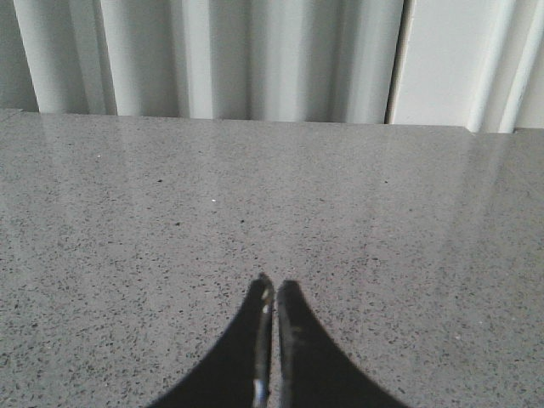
In the comparison between the surface at column 284, row 307 and the surface at column 138, row 121, the closer to the camera is the surface at column 284, row 307.
The distance from the camera to the surface at column 106, row 33 is 59.8 cm.
A straight line from the surface at column 410, row 385 to the surface at column 382, row 336 would be 3.7 cm long.
Looking through the camera, the surface at column 382, row 336 is about 27.8 cm away.
The surface at column 410, row 385 is at a depth of 24.6 cm.
In the real scene, the surface at column 106, row 33 and the surface at column 138, row 121 are separated by 12.8 cm, point to point.
